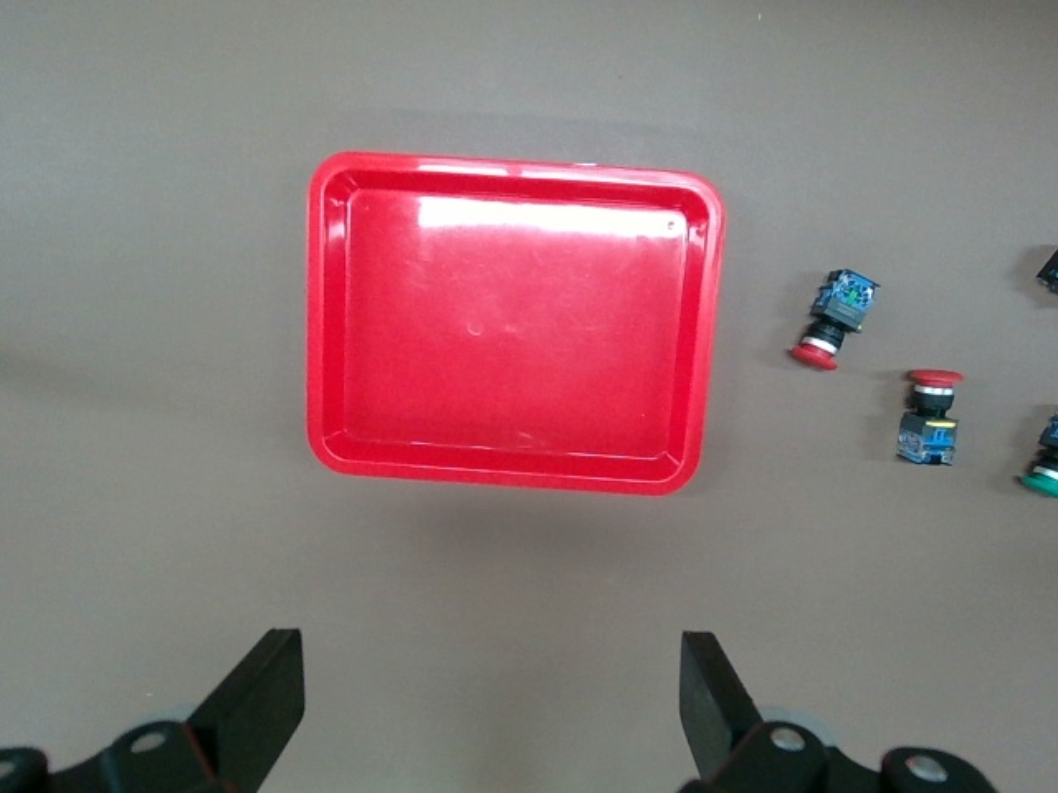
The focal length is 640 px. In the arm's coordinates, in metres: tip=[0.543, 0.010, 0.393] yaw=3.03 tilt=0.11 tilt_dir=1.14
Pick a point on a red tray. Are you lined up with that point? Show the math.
Red tray: pixel (513, 313)
Where the gripper would land: (538, 384)
Gap right in the image ~ -0.021 m
Gap up in the image ~ 0.062 m
Image right, in the arm's axes = (cos(yaw), sin(yaw)) = (cos(3.03), sin(3.03)) = (-0.994, 0.111)
Image up, in the arm's axes = (-sin(yaw), cos(yaw)) = (-0.111, -0.994)
Move = gap right * image right + gap up * image up = -0.021 * (-0.994, 0.111) + 0.062 * (-0.111, -0.994) = (0.014, -0.064) m
New position = tip + move = (0.543, 0.010) + (0.014, -0.064) = (0.557, -0.054) m
Length of the move = sqrt(0.014**2 + (-0.064)**2) = 0.066 m
Lined up (within 0.02 m)? 0.066 >= 0.02, so no
